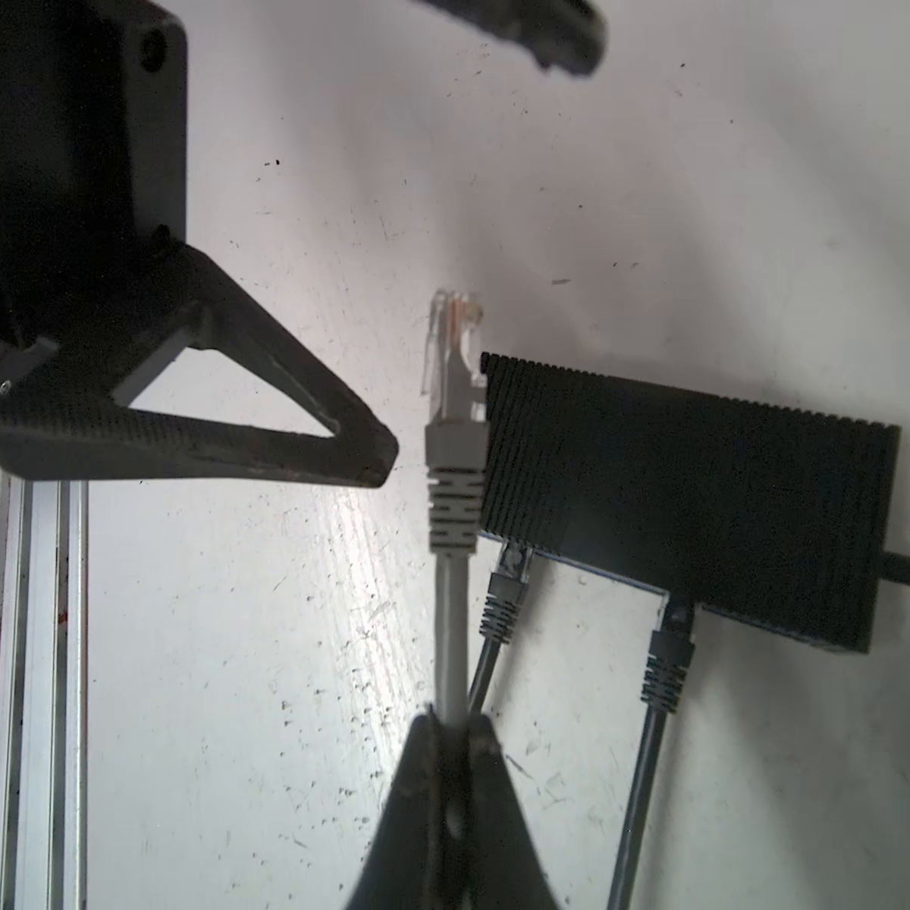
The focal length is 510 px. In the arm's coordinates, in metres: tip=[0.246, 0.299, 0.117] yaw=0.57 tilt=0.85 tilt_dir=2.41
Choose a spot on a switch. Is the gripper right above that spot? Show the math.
Switch: at (687, 488)
Where the gripper would land: (529, 688)
Gap right in the image ~ 0.060 m
Gap up in the image ~ 0.060 m
Image right, in the arm's axes = (cos(yaw), sin(yaw)) = (cos(0.57), sin(0.57)) = (0.842, 0.540)
Image up, in the arm's axes = (-sin(yaw), cos(yaw)) = (-0.540, 0.842)
Move = gap right * image right + gap up * image up = 0.060 * (0.842, 0.540) + 0.060 * (-0.540, 0.842) = (0.018, 0.083) m
Goal = tip + move = (0.246, 0.299) + (0.018, 0.083) = (0.264, 0.382) m
Length of the move = sqrt(0.018**2 + 0.083**2) = 0.085 m
Lined up (within 0.02 m)? 0.085 >= 0.02, so no
